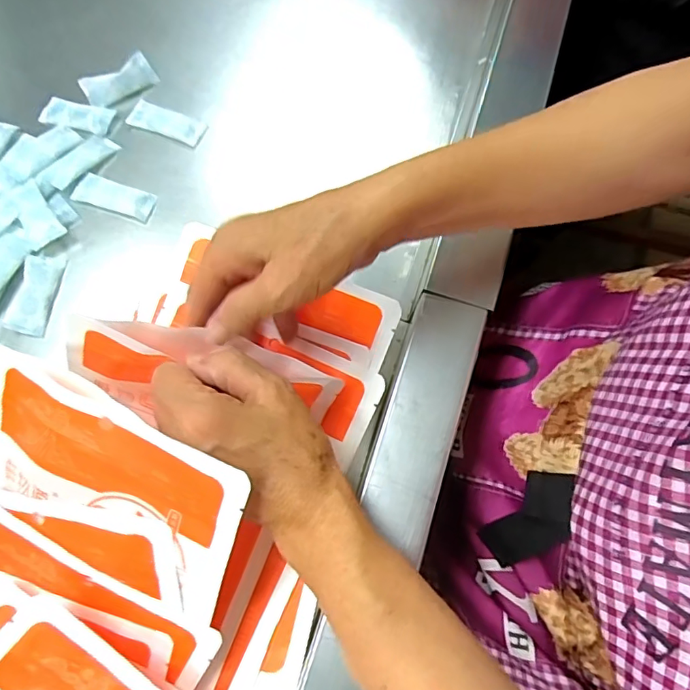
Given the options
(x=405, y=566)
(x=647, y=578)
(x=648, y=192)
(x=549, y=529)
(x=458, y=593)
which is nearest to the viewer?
(x=647, y=578)

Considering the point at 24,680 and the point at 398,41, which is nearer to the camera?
the point at 24,680

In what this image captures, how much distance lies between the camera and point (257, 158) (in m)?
0.472

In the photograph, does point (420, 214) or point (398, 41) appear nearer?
point (420, 214)

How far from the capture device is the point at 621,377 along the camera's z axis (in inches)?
11.41

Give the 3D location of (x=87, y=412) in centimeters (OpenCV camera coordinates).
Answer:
(-13.3, 3.5, 26.4)

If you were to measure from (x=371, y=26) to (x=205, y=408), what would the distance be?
16.76 inches

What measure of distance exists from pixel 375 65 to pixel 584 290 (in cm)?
28.8

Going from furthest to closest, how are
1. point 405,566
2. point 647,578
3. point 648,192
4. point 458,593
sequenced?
point 458,593
point 648,192
point 405,566
point 647,578

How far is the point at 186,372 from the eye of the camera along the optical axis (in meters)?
0.281

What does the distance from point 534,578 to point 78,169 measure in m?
0.496

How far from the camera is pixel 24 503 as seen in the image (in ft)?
0.957

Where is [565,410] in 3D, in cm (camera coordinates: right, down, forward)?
(15.5, 4.6, 35.8)

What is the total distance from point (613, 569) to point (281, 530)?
16.7 centimetres

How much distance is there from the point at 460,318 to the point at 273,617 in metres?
0.229

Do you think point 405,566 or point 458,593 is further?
point 458,593

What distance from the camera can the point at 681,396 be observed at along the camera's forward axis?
0.785ft

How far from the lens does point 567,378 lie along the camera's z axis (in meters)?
0.373

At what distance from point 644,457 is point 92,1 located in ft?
2.149

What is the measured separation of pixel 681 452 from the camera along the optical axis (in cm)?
21.5

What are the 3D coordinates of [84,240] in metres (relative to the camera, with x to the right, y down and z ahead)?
(-0.221, -0.089, 0.434)

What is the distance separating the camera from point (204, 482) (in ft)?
0.838

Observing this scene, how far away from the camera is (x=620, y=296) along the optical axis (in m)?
0.382
